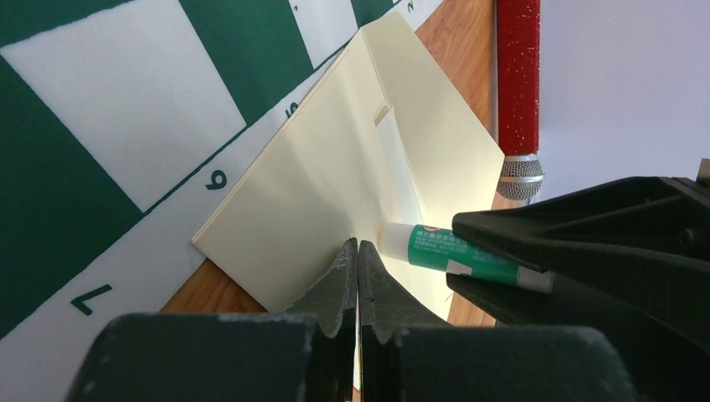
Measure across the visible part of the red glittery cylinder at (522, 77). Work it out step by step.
True span ≈ 3.8 cm
Edge pixels: (498, 77), (538, 77)
Span in pixels = 538 - 498 = 40 px
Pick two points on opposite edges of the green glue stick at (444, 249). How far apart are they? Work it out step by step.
True span ≈ 7.5 cm
Edge pixels: (381, 236), (553, 274)
Span in pixels = √((553 - 381)² + (274 - 236)²) = 176 px
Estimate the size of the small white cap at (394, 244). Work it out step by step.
True span ≈ 1.6 cm
Edge pixels: (392, 257), (398, 223)
Span in pixels = √((398 - 392)² + (257 - 223)²) = 35 px
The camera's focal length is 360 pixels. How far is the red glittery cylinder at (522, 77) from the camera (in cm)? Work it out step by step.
Distance = focal length · true span / span in pixels = 360 · 3.8 / 40 = 34.2 cm
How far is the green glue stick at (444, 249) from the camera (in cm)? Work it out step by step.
Distance = focal length · true span / span in pixels = 360 · 7.5 / 176 = 15.3 cm
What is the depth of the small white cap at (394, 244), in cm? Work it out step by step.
Distance = focal length · true span / span in pixels = 360 · 1.6 / 35 = 16.5 cm
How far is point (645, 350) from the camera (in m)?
0.116
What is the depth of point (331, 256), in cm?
14.2
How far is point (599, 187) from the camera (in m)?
0.146
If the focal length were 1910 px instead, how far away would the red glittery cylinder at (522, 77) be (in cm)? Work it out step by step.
Distance = focal length · true span / span in pixels = 1910 · 3.8 / 40 = 181.4 cm
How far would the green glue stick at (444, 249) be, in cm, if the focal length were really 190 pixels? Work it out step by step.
Distance = focal length · true span / span in pixels = 190 · 7.5 / 176 = 8.1 cm
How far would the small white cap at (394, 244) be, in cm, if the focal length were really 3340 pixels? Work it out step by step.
Distance = focal length · true span / span in pixels = 3340 · 1.6 / 35 = 152.7 cm
